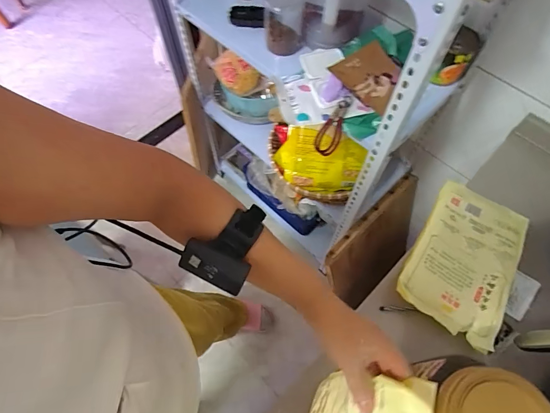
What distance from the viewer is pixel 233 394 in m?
1.202

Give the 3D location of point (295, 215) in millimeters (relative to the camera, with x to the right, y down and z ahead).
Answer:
(78, 35, 1305)

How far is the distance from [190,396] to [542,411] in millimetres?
386

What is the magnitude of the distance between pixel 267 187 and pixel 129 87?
43.86 inches

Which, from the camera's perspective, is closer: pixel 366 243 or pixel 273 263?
pixel 273 263

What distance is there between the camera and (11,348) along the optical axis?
9.10 inches

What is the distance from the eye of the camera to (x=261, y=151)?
1247 millimetres

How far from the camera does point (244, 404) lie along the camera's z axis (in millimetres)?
1184

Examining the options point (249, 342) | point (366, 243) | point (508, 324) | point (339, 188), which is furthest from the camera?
point (249, 342)

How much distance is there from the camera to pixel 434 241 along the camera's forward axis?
60.7 centimetres

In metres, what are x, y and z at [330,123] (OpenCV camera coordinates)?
(0.112, -0.168, 0.698)

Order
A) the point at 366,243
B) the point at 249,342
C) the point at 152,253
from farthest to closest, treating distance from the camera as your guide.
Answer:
the point at 152,253 > the point at 249,342 > the point at 366,243

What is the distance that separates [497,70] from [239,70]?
26.17 inches

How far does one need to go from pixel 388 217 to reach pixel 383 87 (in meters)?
0.524

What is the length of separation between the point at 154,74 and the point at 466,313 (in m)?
1.822

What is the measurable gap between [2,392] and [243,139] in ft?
3.490

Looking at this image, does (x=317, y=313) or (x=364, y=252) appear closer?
(x=317, y=313)

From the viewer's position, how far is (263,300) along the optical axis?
1.345 m

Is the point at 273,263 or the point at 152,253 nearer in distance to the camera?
the point at 273,263

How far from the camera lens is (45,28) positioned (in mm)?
2087

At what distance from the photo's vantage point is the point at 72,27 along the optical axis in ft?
6.688

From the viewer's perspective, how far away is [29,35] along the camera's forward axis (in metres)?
2.073

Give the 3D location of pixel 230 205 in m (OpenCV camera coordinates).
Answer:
(-0.048, -0.001, 0.373)
